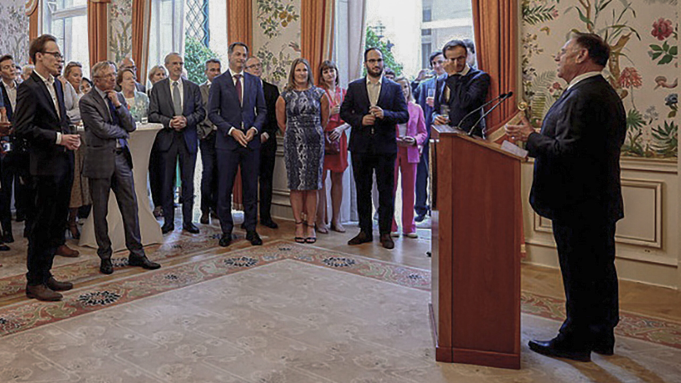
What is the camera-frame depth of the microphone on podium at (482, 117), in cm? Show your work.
Opposite edges: (466, 132), (510, 91)
Real size parallel to the image plane ~ 28.4 cm
Size in the image = sqrt((510 - 466)**2 + (132 - 91)**2) = 60 px
Focal length ~ 660 px
Distance = focal length * real size / size in the image = 660 * 28.4 / 60 = 312.4 cm
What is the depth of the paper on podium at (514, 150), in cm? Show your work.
Opposite edges: (501, 143), (527, 156)
Real size parallel to the image plane ~ 12.7 cm
Size in the image = sqrt((527 - 501)**2 + (156 - 143)**2) = 29 px
Distance = focal length * real size / size in the image = 660 * 12.7 / 29 = 289.0 cm
